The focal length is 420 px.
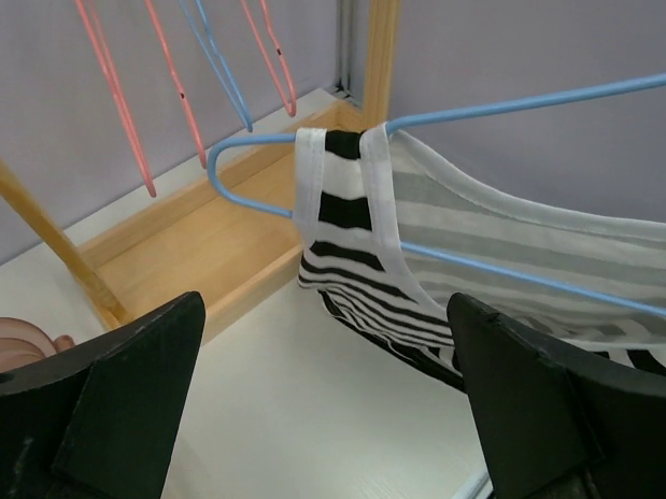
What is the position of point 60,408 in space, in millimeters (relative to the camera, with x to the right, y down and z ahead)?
(-47, 27, 72)

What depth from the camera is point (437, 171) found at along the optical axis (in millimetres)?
186

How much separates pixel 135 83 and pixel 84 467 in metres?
0.696

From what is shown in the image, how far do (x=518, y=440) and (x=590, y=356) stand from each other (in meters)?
0.026

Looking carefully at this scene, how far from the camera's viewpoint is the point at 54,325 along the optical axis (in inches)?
24.01

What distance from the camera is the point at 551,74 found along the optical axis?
2.054 ft

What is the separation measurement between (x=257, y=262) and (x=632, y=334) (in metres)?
0.513

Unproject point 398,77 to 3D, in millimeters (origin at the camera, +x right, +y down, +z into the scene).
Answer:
(136, -356, 868)

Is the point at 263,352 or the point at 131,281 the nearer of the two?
the point at 263,352

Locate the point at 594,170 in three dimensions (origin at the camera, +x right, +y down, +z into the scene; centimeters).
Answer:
(41.7, -12.6, 66.2)

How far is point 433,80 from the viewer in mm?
807

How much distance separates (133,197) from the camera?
2.485 ft

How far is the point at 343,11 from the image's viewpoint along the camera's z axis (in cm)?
84.4

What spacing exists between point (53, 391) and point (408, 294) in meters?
0.206

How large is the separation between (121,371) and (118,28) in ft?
2.125

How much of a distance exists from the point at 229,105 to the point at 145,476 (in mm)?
796

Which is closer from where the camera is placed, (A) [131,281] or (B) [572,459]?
(B) [572,459]

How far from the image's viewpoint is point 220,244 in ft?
2.263

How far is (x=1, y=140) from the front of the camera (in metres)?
0.566

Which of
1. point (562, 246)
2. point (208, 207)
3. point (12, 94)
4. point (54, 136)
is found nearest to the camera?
point (562, 246)

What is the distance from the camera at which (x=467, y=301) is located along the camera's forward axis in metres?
0.138

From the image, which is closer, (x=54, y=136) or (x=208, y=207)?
(x=54, y=136)

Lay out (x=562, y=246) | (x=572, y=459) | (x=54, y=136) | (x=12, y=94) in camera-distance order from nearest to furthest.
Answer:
1. (x=572, y=459)
2. (x=562, y=246)
3. (x=12, y=94)
4. (x=54, y=136)
